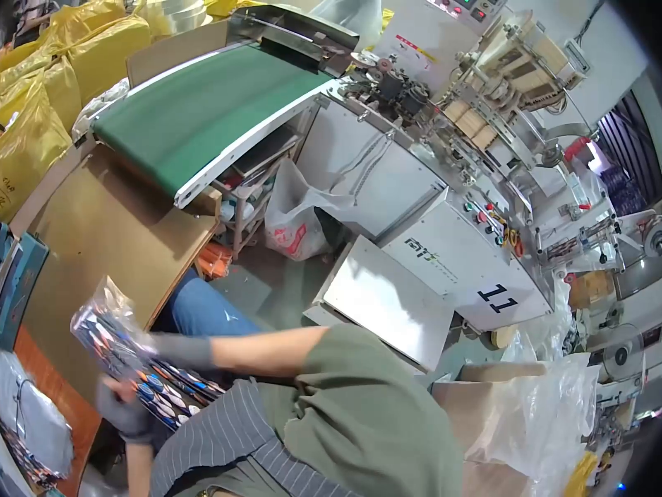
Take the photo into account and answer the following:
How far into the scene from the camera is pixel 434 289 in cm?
107.3

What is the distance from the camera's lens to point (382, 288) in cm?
98.3

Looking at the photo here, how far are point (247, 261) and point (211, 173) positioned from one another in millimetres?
667

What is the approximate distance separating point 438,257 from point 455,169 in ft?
1.114

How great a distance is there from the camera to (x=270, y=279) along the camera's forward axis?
1.085 m

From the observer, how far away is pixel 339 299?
893 millimetres

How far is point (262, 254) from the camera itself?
1127mm

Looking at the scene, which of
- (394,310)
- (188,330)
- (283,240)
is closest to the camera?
(188,330)

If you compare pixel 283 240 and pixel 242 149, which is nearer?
pixel 242 149

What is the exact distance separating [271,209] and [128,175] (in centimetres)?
40.3

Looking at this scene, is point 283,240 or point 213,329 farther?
point 283,240

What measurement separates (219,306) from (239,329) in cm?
6.5

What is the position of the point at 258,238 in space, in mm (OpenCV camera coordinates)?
(-335, -46, 1145)

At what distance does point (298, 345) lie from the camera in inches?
12.34

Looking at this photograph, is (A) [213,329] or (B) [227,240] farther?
(B) [227,240]

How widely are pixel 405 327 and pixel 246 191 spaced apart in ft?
2.561

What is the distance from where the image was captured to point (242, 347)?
311mm

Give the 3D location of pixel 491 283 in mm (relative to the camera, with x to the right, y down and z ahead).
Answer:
(699, 146, 933)

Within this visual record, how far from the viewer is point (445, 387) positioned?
3.689ft

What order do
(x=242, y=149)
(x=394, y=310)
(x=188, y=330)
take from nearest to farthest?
(x=188, y=330) < (x=242, y=149) < (x=394, y=310)

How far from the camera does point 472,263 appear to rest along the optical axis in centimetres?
86.5

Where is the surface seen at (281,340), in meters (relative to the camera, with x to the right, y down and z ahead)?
(-0.065, 0.123, 0.318)

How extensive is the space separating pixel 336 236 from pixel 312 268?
206 mm
